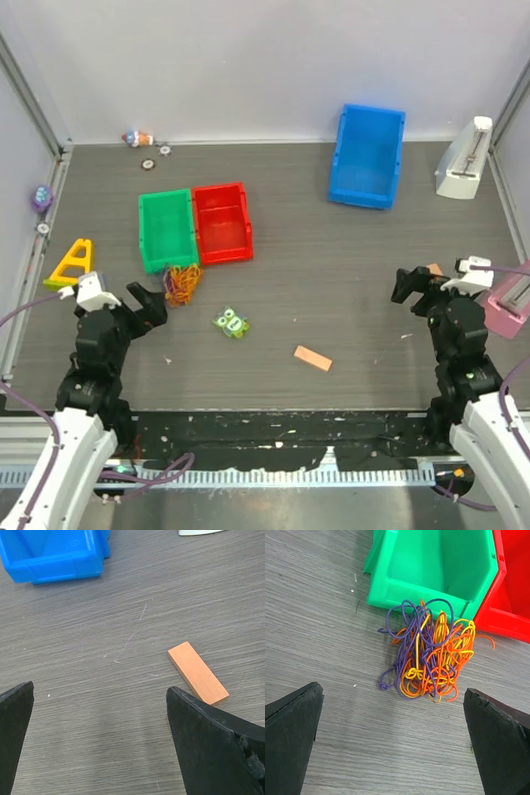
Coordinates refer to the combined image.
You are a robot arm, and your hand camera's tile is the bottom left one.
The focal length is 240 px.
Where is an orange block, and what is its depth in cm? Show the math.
Position in the image: (197, 672)
Edges: (175, 646), (218, 701)
Apparent span = √((218 - 175)² + (701 - 646)²) = 70 px
True span ≈ 7.4 cm
Depth = focal length · true span / apparent span = 240 · 7.4 / 70 = 25.4 cm
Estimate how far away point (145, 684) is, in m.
0.274
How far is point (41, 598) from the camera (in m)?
0.396
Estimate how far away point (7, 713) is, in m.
0.110
